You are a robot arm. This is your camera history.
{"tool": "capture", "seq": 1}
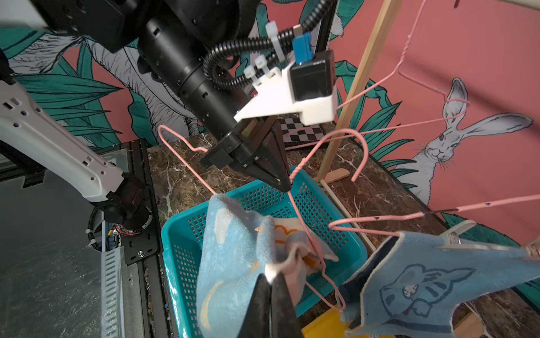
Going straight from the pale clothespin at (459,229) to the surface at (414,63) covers 46.7 cm.
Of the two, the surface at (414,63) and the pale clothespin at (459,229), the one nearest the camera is the pale clothespin at (459,229).
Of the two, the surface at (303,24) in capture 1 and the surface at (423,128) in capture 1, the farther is the surface at (423,128) in capture 1.
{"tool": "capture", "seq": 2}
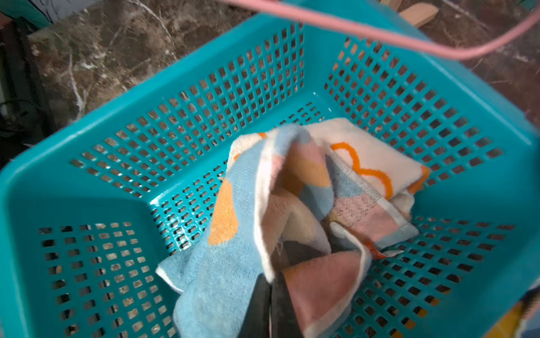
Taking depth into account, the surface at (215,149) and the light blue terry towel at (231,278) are 16.2 cm apart.
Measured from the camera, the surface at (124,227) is 20.0 cm away.
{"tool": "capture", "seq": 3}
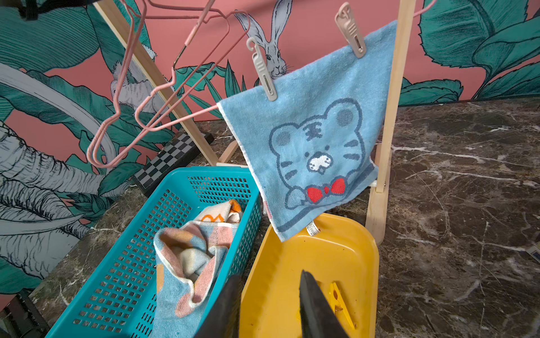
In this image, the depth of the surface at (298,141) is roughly 25.1 cm.
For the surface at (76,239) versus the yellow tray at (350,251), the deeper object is the surface at (76,239).
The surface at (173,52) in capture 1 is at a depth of 16.2 cm.
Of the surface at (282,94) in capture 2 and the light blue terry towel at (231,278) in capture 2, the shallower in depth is the light blue terry towel at (231,278) in capture 2.
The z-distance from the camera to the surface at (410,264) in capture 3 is 27.3 cm.
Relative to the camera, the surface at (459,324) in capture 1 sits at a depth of 38.3 cm.
